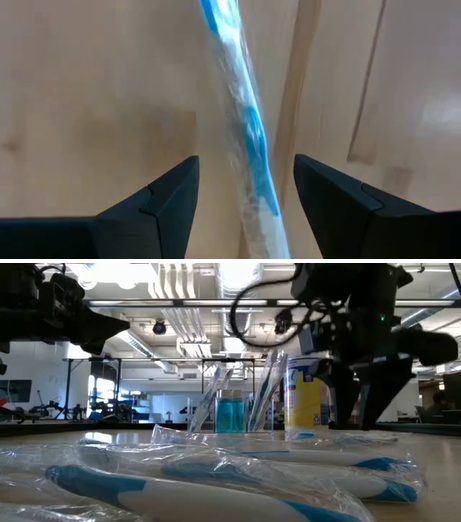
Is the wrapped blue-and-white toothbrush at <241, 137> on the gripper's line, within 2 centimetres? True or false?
True.

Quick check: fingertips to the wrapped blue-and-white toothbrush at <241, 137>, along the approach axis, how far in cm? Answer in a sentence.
I'd say 2.3 centimetres.

